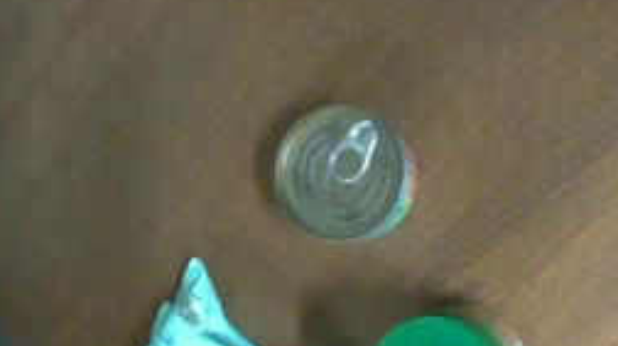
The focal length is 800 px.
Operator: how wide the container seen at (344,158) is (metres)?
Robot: 0.080 m
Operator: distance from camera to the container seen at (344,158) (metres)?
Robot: 0.442 m
